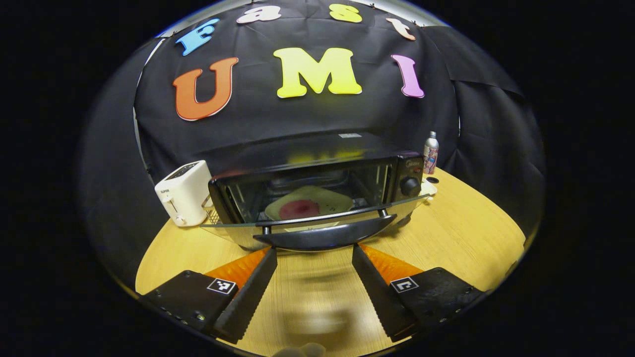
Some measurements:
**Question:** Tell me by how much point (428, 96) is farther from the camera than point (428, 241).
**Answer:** 29 centimeters

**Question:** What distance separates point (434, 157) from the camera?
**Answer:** 45 centimeters

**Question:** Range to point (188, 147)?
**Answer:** 45 centimeters

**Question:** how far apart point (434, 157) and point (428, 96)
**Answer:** 42 centimeters

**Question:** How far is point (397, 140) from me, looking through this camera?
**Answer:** 60 centimeters

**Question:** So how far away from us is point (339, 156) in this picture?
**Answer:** 20 centimeters

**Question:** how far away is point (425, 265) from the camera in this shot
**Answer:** 19 centimeters

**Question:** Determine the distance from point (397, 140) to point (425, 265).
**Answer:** 58 centimeters

